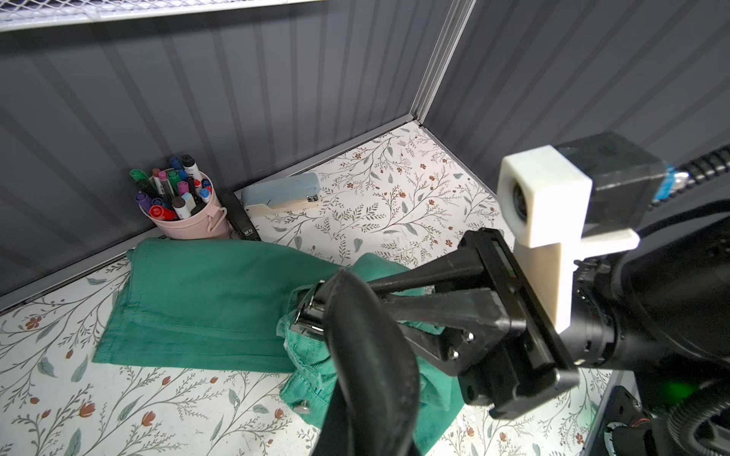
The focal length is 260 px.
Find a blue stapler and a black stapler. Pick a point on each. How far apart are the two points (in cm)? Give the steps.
Blue stapler: at (284, 193), depth ≈ 48.8 cm
Black stapler: at (243, 224), depth ≈ 45.4 cm
Gap across the image ≈ 8.3 cm
Depth gap = 48.8 − 45.4 = 3.4 cm
Total distance = √(gap across the image² + depth gap²) = √(8.3² + 3.4²) = 9.0 cm
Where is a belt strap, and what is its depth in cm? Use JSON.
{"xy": [332, 435], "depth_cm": 6.3}
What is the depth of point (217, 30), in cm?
33.0
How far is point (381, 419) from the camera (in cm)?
6.0
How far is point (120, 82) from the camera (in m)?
0.30
